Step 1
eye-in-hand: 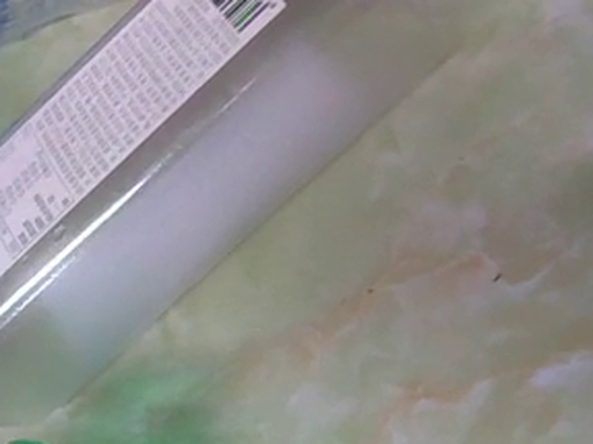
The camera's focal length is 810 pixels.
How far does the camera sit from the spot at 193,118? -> 197 millimeters
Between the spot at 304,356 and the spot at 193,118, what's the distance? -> 75 millimeters
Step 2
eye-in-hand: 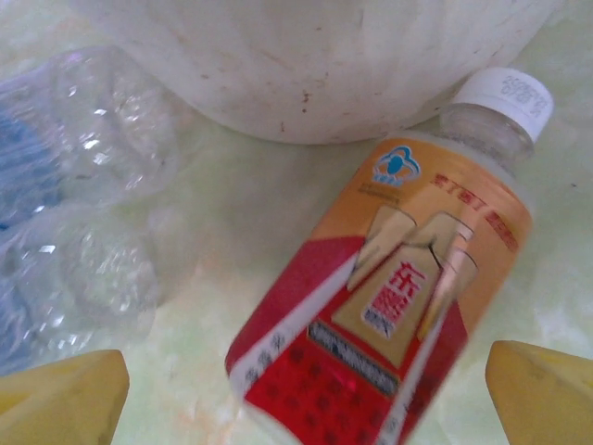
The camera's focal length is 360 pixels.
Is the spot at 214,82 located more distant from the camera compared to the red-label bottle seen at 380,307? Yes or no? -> Yes
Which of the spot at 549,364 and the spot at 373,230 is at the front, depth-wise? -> The spot at 549,364
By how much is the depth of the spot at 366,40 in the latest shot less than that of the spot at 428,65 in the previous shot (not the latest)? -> 142 millimeters
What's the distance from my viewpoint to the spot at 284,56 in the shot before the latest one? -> 194 millimeters
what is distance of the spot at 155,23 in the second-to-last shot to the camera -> 207 millimeters
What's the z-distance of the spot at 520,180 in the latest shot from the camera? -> 147 millimeters
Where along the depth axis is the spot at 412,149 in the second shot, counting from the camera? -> 107 millimeters
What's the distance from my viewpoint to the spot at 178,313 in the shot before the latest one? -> 250 millimeters
